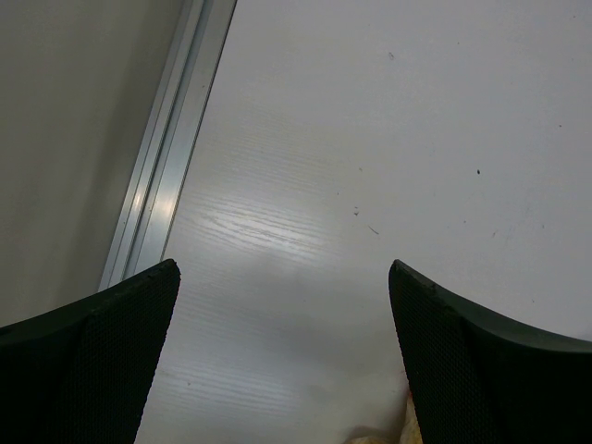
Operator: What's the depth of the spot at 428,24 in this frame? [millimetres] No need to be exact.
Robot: 349
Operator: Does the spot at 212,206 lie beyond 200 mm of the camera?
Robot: yes
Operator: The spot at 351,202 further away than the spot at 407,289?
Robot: yes
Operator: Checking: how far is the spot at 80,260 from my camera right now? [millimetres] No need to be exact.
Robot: 309
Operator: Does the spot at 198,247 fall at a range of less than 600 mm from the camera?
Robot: yes
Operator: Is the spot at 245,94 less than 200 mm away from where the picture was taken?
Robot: no
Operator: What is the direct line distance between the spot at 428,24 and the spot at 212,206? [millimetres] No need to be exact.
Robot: 271
